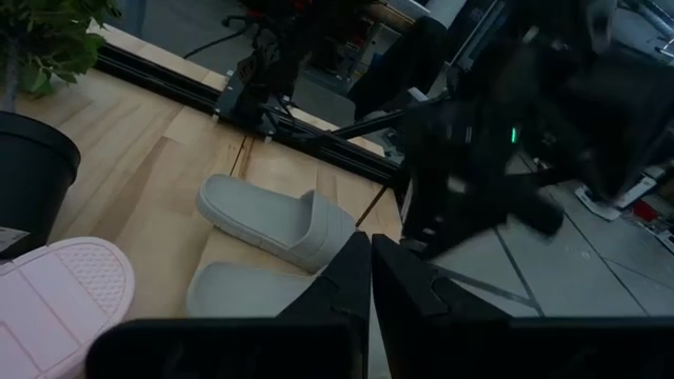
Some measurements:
(1) Lateral offset, tool tip to the grey slide at x=300, y=227?
Solution: left 2.4 inches
(2) In gripper-forward terms, how far away is the small black plant pot at x=40, y=158 from the tips?
Solution: about 8.3 inches
(3) which way to nudge the arm for the small black plant pot at x=40, y=158, left or right
Solution: left
(4) Forward distance along the gripper's pointing direction, fingertips to the grey slide at x=300, y=227?
Solution: about 11.7 inches
